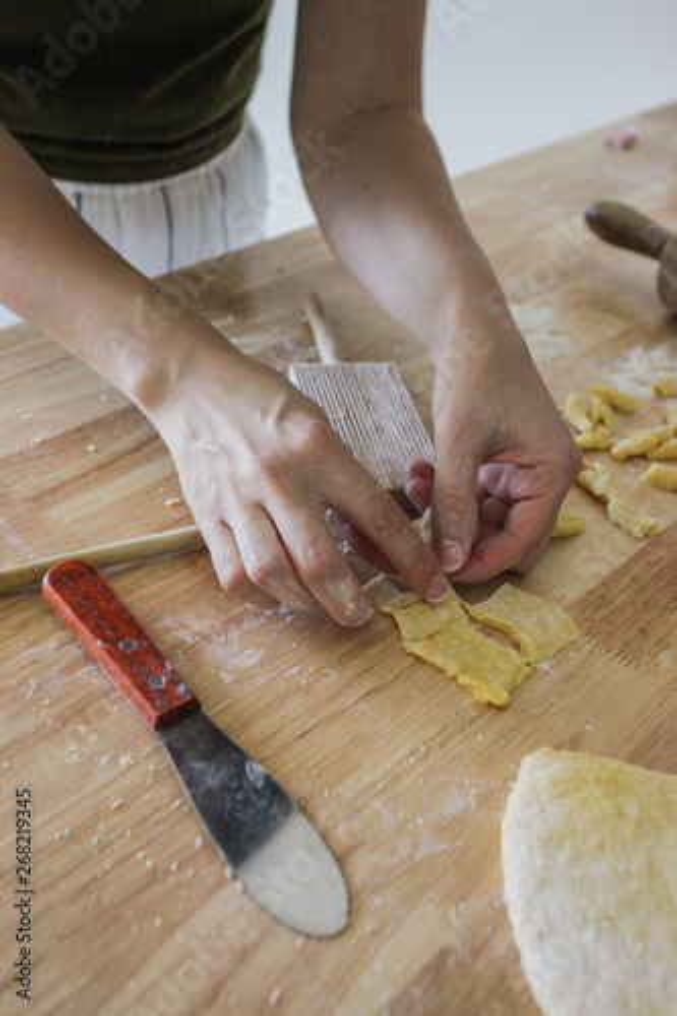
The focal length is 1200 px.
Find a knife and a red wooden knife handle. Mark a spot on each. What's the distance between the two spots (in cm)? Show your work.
Knife: pixel (206, 763), depth ≈ 50.1 cm
Red wooden knife handle: pixel (116, 643), depth ≈ 53.6 cm
Difference in the image plane ≈ 6.4 cm
Depth difference = 53.6 - 50.1 = 3.5 cm
Straight-line distance = sqrt(difference in the image plane^2 + depth difference^2) = sqrt(6.4^2 + 3.5^2) = 7.3 cm
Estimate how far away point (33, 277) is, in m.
0.588
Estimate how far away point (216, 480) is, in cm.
55.6
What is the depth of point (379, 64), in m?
0.723
